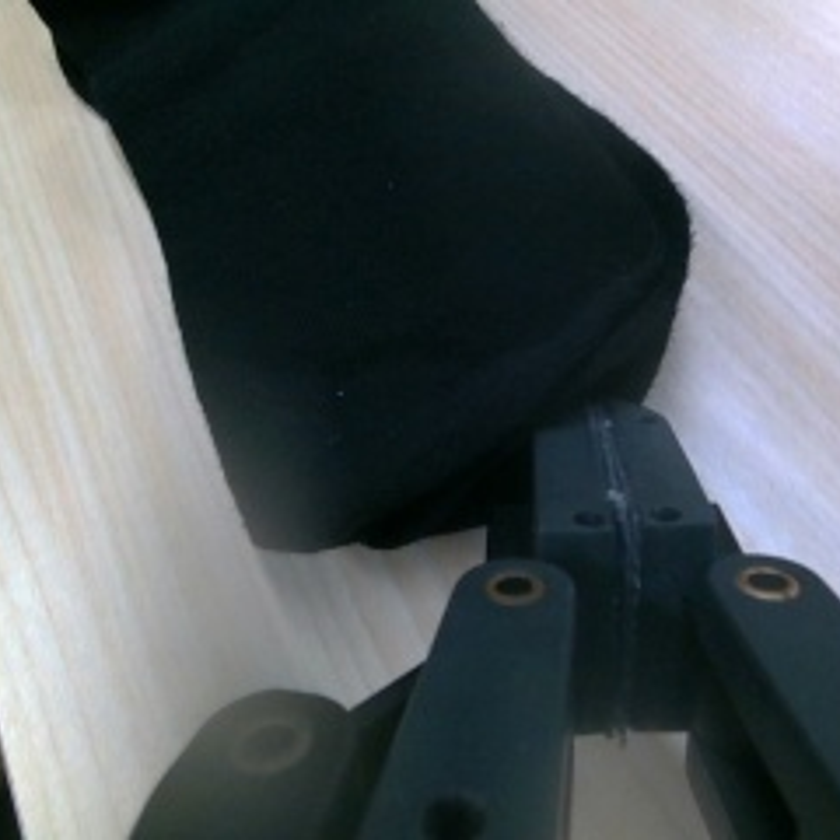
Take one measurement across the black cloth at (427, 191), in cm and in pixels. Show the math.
Actual span ≈ 8.7 cm
Edges: (172, 296), (603, 120)
Span in the image = √((603 − 172)² + (296 − 120)²) = 466 px
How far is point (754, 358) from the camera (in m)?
0.125
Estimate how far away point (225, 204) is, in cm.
14.4
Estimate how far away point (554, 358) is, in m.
0.099
